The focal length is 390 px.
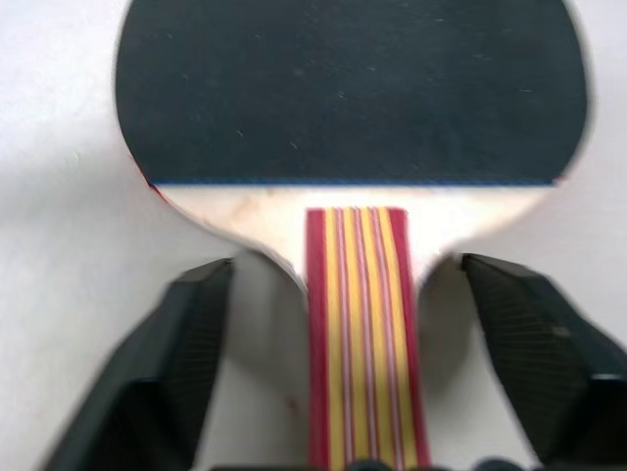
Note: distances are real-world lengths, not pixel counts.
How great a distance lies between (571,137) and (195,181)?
0.116m

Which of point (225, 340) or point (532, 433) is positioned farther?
point (225, 340)

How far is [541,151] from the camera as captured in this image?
11.6cm

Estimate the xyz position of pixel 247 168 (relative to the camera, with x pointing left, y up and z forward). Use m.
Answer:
(0.016, 0.018, 0.104)

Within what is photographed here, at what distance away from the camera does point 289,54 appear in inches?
4.67

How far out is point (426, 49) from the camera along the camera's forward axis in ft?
0.378

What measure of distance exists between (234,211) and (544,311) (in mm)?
73

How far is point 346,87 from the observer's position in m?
0.110

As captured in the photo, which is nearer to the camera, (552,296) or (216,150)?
(552,296)

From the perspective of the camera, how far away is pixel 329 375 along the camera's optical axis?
0.275ft

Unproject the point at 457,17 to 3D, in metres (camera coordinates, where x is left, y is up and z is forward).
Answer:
(-0.046, 0.068, 0.118)

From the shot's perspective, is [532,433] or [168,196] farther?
[168,196]

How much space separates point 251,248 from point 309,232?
25 millimetres

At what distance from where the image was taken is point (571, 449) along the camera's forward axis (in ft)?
0.222

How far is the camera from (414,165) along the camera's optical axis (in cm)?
11.0

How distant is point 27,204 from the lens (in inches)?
4.37

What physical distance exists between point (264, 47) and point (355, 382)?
9.9cm

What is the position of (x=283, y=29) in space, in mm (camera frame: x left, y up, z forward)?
(8, 64, 120)

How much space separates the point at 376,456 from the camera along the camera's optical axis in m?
0.077

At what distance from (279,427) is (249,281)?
1.58 inches
